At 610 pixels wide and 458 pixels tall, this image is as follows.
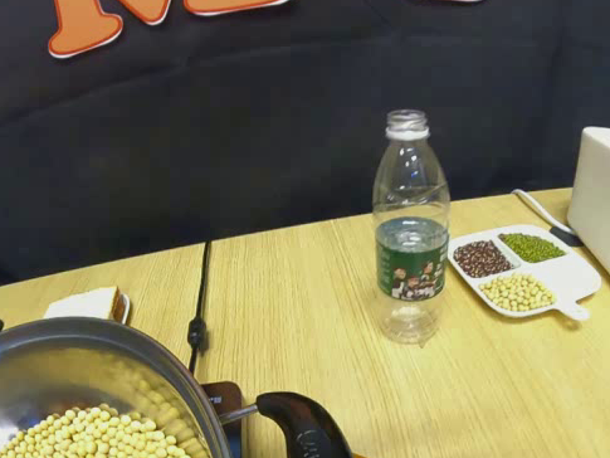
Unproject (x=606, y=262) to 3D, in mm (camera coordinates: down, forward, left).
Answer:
(26, 365, -347)

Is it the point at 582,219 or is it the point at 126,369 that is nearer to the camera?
the point at 126,369

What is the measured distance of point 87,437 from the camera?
0.17m

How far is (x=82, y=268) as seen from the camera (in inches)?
22.57

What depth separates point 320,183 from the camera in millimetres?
605

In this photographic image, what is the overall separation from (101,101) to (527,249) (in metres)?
0.59

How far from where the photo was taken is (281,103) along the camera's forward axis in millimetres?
541

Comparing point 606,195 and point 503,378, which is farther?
point 606,195

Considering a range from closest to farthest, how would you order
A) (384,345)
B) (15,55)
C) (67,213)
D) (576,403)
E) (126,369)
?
(126,369) → (576,403) → (384,345) → (15,55) → (67,213)

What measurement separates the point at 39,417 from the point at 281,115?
49.7 centimetres

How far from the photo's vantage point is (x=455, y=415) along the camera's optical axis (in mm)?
269

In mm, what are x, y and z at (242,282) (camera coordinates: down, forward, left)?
(73, 481, 76)

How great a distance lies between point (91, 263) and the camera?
61.5 cm

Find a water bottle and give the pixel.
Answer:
(410, 227)

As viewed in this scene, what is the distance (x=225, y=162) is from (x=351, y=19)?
0.30 metres

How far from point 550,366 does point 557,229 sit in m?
0.27

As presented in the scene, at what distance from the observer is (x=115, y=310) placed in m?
0.42

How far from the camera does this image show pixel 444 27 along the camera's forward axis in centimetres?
50.0

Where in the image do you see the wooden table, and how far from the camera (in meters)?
(598, 417), 0.229 meters
